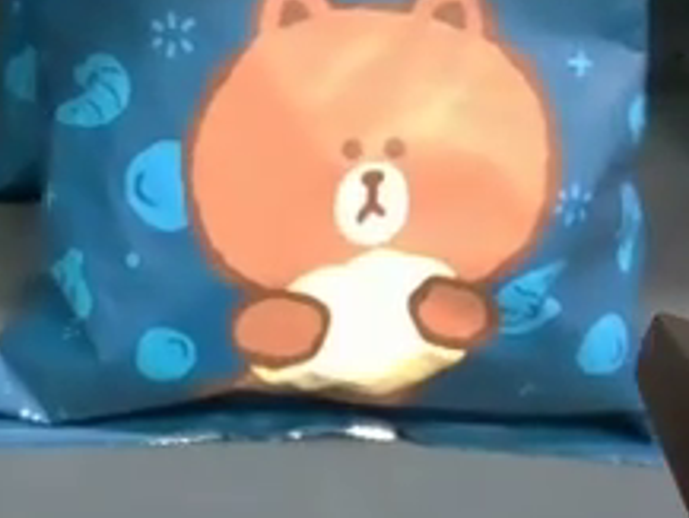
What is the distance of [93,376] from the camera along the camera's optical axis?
24.7 centimetres

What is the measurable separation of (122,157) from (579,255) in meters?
0.110

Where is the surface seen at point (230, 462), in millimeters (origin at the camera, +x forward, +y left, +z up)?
(267, 30, -53)

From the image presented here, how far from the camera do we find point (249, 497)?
0.259 metres

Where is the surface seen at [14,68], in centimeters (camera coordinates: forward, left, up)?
(32.4, 10.4, 6.0)

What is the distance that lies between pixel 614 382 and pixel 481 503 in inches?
1.78

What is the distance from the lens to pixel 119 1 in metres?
0.233

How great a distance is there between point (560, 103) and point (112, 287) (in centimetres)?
11.0

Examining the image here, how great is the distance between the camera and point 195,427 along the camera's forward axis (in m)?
0.271

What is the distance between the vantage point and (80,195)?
239 mm

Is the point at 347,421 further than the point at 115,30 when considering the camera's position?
Yes

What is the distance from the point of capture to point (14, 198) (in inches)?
13.67

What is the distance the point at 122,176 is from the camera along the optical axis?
0.234 m

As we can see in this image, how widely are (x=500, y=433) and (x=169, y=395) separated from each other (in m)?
0.095

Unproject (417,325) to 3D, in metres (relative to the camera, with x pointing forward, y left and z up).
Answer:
(0.250, -0.016, -0.016)

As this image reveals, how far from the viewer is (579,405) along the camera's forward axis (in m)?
0.280

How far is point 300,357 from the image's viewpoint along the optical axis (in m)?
0.248

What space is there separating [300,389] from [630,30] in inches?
4.38

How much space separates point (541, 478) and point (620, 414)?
0.092ft
